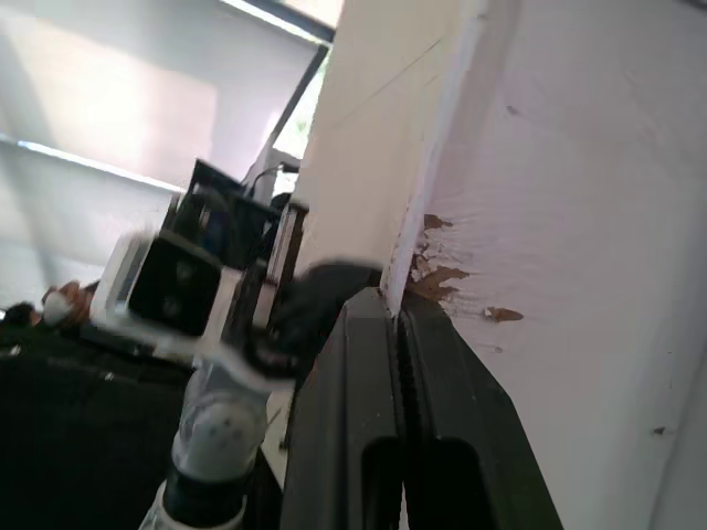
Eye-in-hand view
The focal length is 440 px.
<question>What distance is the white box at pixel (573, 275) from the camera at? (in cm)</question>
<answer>12.3 cm</answer>
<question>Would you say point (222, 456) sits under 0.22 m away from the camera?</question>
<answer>no</answer>
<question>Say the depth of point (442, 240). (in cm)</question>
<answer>10.5 cm</answer>
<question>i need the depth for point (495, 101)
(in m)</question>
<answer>0.108 m</answer>
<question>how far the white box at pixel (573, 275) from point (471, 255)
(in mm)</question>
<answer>37 mm</answer>
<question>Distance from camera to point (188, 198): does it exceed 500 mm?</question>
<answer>no</answer>
